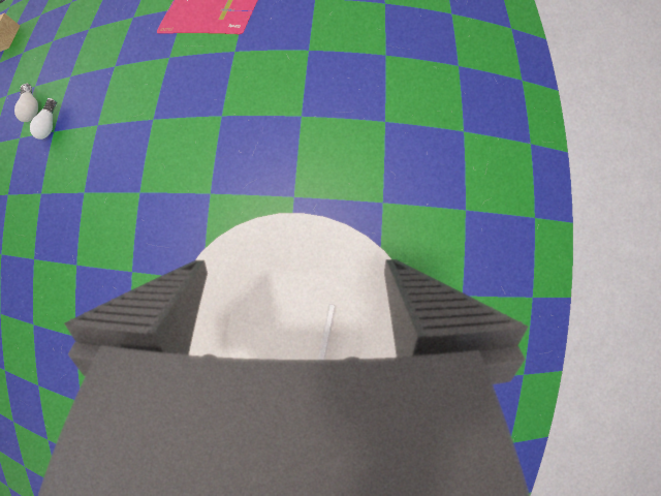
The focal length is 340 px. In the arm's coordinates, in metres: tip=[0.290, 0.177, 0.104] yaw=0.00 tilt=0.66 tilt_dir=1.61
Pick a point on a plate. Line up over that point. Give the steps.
Plate: pixel (293, 291)
Spot straight below the gripper: (309, 267)
Offset right in the picture ≈ -0.011 m
Offset up in the picture ≈ -0.016 m
Picture right, in the arm's axes = (cos(yaw), sin(yaw)) = (cos(0.00), sin(0.00)) = (1.000, 0.000)
Picture up, in the arm's axes = (-sin(yaw), cos(yaw)) = (0.000, 1.000)
Move = offset right * picture right + offset up * picture up = -0.011 * (1.000, 0.000) + (-0.016) * (0.000, 1.000) = (-0.011, -0.016) m
Goal = tip + move = (0.290, 0.177) + (-0.011, -0.016) = (0.279, 0.161) m
Distance to move = sqrt((-0.011)^2 + (-0.016)^2) = 0.019 m
Already lined up (within 0.02 m)? 0.019 < 0.02, so yes
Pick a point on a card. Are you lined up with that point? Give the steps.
Card: pixel (208, 17)
Spot straight below the gripper: (309, 267)
Offset right in the picture ≈ -0.090 m
Offset up in the picture ≈ 0.212 m
Picture right, in the arm's axes = (cos(yaw), sin(yaw)) = (cos(0.00), sin(0.00)) = (1.000, 0.000)
Picture up, in the arm's axes = (-sin(yaw), cos(yaw)) = (0.000, 1.000)
Move = offset right * picture right + offset up * picture up = -0.090 * (1.000, 0.000) + 0.212 * (0.000, 1.000) = (-0.090, 0.212) m
Goal = tip + move = (0.290, 0.177) + (-0.090, 0.212) = (0.200, 0.389) m
Distance to move = sqrt((-0.090)^2 + 0.212^2) = 0.230 m
Lined up (within 0.02 m)? 0.230 >= 0.02, so no
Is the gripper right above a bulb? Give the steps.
Bulb: pixel (43, 120)
Spot straight below the gripper: (309, 267)
Offset right in the picture ≈ -0.239 m
Offset up in the picture ≈ 0.127 m
Picture right, in the arm's axes = (cos(yaw), sin(yaw)) = (cos(0.00), sin(0.00)) = (1.000, 0.000)
Picture up, in the arm's axes = (-sin(yaw), cos(yaw)) = (0.000, 1.000)
Move = offset right * picture right + offset up * picture up = -0.239 * (1.000, 0.000) + 0.127 * (0.000, 1.000) = (-0.239, 0.127) m
Goal = tip + move = (0.290, 0.177) + (-0.239, 0.127) = (0.051, 0.304) m
Distance to move = sqrt((-0.239)^2 + 0.127^2) = 0.271 m
Lined up (within 0.02 m)? 0.271 >= 0.02, so no
